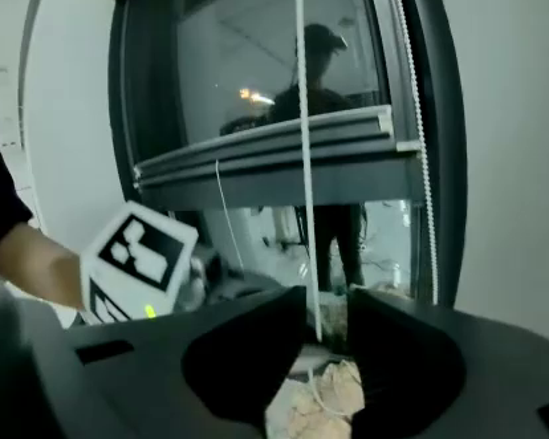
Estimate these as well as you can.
Tell me how far it is between pixel 295,73 and pixel 389,210. I need it in inches. Roughly is fine. Leave out the unit. Answer: 13
Work out whether pixel 389,210 or pixel 256,21 is the more distant one. Answer: pixel 389,210
Say the depth of pixel 478,220. I need it in inches. Roughly is fine. Leave out the unit. Answer: 6
How far away from the viewer does the bar at 267,143 sit? I need it in inches. Roughly is fine. Leave out the unit. Answer: 13
Distance from the bar at 267,143 to pixel 256,21? I need it in inches. Roughly is fine. Leave out the unit. Answer: 10
From the viewpoint of this shot, is pixel 295,73 under 6.1 inches away? Reply YES or NO. Answer: NO.
Estimate the distance between the camera and pixel 268,23. I need it in inches. Roughly is fine. Leave out the unit. Answer: 10
Is pixel 434,64 farther from the camera than pixel 345,65, or is it the other way around? Answer: pixel 345,65
